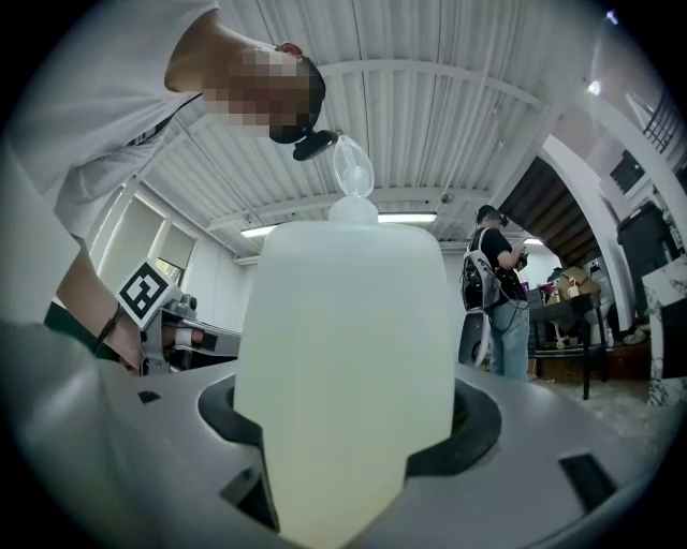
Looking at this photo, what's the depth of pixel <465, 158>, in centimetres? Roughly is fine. About 158cm.
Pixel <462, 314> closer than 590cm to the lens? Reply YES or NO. YES
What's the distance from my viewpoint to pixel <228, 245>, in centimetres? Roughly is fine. Roughly 328cm.
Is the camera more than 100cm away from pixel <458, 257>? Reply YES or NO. YES
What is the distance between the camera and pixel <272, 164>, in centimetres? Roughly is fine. Maybe 181cm.
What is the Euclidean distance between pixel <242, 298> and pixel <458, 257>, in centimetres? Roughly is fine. Somewhere around 531cm.
